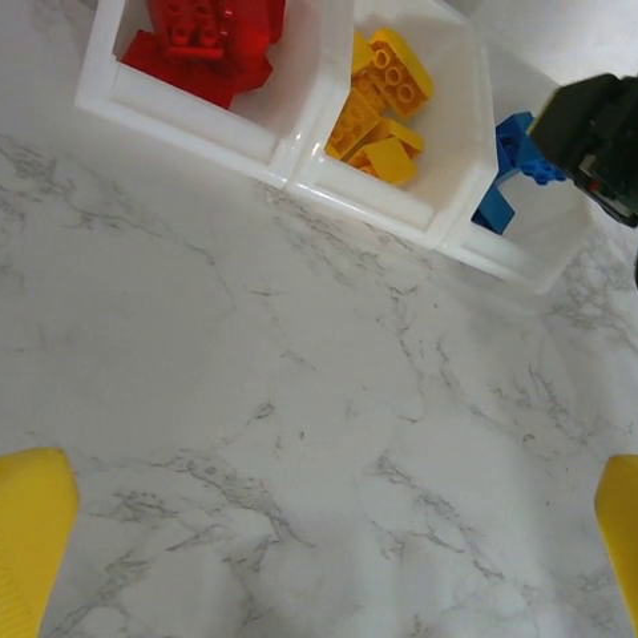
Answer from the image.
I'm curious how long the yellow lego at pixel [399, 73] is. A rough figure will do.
It's about 0.06 m long.
